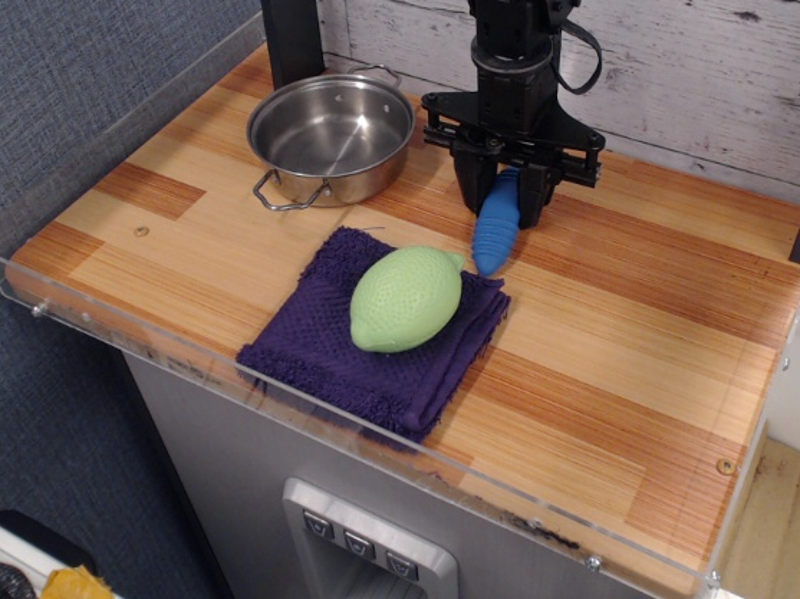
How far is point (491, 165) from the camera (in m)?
0.506
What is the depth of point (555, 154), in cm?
46.0
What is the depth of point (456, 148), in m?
0.476
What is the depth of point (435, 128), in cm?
49.0
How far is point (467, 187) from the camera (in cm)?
49.4
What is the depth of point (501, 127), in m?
0.455
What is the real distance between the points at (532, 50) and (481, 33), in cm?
2.6
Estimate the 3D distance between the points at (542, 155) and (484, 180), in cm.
5.0
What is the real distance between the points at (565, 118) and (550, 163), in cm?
2.5
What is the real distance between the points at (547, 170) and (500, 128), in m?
0.033
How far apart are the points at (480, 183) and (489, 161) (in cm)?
1.4
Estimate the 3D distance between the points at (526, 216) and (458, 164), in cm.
4.8
